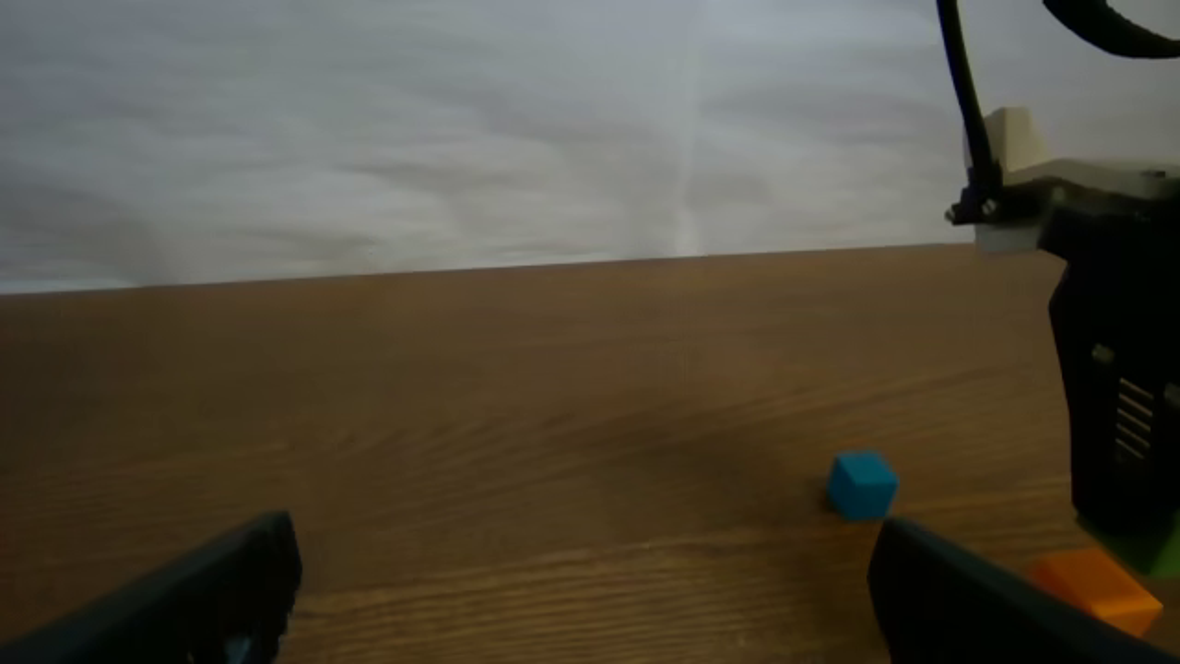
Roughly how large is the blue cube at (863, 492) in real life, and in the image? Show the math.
Physical size ≈ 3.8 cm
Opposite edges: (863, 452), (863, 519)
Size in the image = 519 - 452 = 67 px
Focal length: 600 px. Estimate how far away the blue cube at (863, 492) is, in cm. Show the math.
Distance from the camera = focal length · physical size / size in the image = 600 · 3.8 / 67 = 34.0 cm
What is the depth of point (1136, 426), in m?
0.182
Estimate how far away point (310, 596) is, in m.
0.291
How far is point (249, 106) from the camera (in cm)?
52.2
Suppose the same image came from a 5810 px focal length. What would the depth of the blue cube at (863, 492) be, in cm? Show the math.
Distance from the camera = focal length · physical size / size in the image = 5810 · 3.8 / 67 = 329.5 cm
